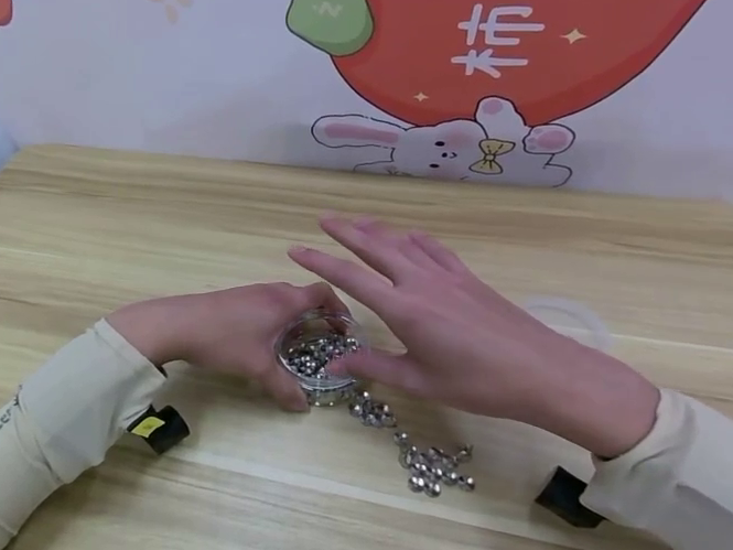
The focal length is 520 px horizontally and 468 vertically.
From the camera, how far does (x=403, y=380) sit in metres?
0.299

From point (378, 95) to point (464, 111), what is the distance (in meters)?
0.076

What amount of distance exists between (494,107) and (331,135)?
0.146 metres

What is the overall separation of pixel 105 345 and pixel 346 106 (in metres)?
0.336

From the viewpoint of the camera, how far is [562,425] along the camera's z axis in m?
0.268

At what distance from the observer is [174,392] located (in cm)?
37.4

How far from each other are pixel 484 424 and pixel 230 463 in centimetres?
17.6

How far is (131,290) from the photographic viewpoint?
1.446ft

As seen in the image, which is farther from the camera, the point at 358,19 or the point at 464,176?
the point at 464,176

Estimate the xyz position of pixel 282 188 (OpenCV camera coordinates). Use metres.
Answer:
(-0.086, -0.099, 0.528)

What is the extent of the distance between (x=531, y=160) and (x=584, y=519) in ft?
1.120

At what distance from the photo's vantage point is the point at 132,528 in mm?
313

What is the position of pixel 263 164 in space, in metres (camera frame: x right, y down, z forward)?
(-0.112, -0.135, 0.554)

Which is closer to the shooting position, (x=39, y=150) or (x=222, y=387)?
(x=222, y=387)

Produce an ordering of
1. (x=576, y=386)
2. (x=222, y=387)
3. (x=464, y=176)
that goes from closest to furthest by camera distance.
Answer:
(x=576, y=386)
(x=222, y=387)
(x=464, y=176)

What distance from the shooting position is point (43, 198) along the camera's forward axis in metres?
0.494

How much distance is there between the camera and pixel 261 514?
33.0 cm

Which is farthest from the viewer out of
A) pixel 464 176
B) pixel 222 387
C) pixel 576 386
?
pixel 464 176

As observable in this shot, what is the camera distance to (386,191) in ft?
1.776

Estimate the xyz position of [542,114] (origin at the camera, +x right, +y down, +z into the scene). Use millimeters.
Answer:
(147, -153, 476)

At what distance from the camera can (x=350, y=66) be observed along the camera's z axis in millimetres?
447

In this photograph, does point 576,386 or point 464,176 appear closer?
point 576,386

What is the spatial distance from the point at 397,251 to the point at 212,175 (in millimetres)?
307
